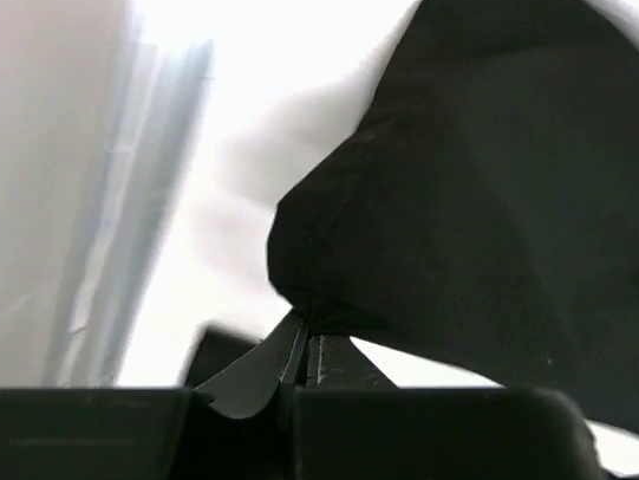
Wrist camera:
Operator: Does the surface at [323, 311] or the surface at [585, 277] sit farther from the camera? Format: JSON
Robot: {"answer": "surface at [585, 277]"}
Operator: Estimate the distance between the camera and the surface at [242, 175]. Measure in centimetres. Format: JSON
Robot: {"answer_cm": 26.5}
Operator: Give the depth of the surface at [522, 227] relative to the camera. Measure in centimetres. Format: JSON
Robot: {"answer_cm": 25.2}
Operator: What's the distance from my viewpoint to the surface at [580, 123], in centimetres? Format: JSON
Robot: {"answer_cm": 23.5}
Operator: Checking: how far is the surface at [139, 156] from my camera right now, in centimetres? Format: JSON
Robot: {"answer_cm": 27.7}
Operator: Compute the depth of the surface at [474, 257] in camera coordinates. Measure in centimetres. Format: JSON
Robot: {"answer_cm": 25.6}
